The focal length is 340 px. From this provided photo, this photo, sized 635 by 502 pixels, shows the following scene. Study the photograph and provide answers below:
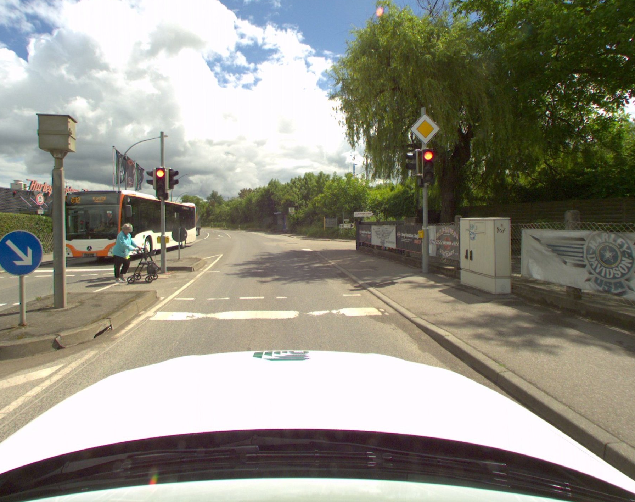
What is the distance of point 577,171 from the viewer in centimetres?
1805

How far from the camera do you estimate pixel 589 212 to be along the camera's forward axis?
1584 centimetres

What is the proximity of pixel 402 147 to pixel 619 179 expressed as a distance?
824 cm

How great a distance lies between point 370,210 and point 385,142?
71.1 feet

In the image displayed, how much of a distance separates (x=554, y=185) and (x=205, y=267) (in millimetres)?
17880

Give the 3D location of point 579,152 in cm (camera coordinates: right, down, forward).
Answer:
(1309, -500, 1885)

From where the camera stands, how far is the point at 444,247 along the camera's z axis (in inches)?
357

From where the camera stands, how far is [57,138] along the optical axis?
4573mm

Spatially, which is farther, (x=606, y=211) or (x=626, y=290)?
(x=606, y=211)

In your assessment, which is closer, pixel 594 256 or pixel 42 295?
pixel 594 256

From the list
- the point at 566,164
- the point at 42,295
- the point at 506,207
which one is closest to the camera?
the point at 42,295

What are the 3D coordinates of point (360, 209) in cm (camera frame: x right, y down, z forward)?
(424, -433, 3653)

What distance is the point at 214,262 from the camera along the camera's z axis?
42.4ft

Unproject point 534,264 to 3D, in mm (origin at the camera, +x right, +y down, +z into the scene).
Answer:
(3504, 189, 6182)

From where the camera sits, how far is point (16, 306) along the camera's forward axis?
5.96m

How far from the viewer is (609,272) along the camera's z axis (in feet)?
16.3

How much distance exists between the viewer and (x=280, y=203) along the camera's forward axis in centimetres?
5732

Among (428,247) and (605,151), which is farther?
(605,151)

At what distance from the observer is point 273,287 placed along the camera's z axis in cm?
799

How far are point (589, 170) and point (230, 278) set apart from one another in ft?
48.9

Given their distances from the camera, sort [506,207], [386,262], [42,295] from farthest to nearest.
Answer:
[506,207] → [386,262] → [42,295]

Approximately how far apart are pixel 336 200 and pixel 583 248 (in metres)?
32.4

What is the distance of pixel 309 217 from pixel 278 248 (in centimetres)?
2363
